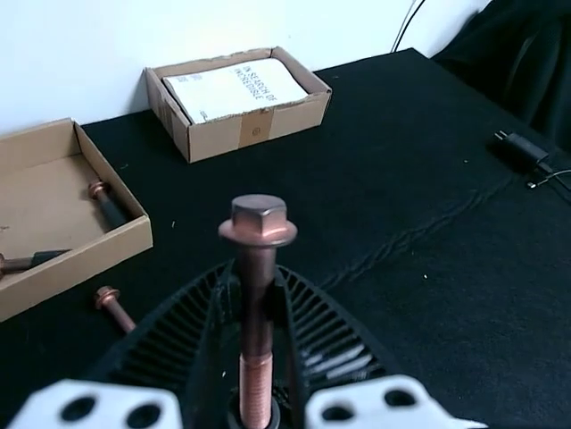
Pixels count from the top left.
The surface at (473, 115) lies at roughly 58.4 cm from the camera.
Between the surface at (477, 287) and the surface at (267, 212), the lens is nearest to the surface at (267, 212).
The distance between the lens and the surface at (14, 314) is 30.3 cm.
